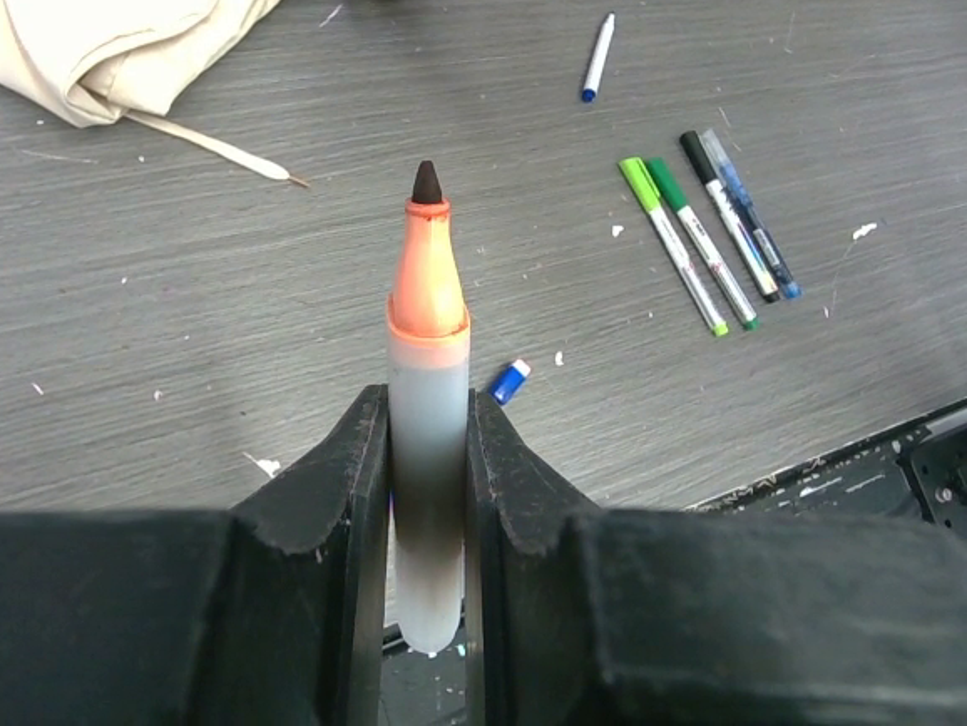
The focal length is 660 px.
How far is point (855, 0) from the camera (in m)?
0.600
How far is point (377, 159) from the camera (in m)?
0.415
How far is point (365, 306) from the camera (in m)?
0.389
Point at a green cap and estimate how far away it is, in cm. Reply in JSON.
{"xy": [634, 169], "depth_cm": 46.2}
